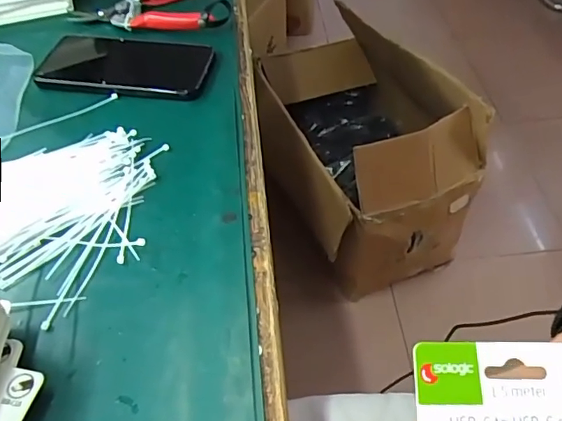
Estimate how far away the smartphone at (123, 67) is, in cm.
47.7
